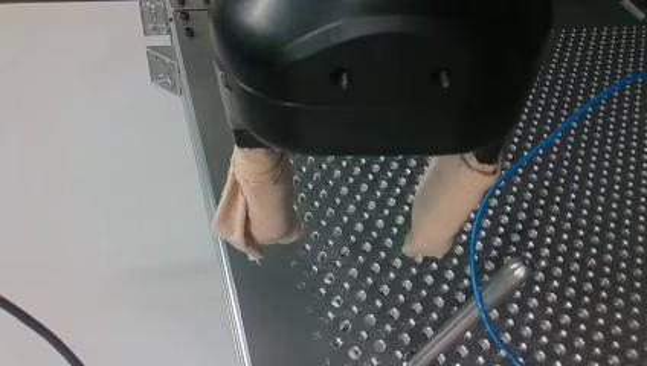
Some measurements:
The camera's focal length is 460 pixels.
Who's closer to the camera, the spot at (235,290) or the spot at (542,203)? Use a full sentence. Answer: In the depth comparison of the spot at (235,290) and the spot at (542,203), the closer one is the spot at (235,290).
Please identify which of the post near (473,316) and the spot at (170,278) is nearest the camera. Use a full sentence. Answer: Comparing the post near (473,316) with the spot at (170,278), the nearer to the camera is the post near (473,316).
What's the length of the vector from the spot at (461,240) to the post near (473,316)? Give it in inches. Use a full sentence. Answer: The 3D distance between the spot at (461,240) and the post near (473,316) comes to 7.0 inches.
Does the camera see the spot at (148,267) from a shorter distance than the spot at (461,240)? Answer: yes
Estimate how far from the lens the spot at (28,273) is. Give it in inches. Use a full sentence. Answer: Judging by eye, the spot at (28,273) is 13.2 inches from the camera.
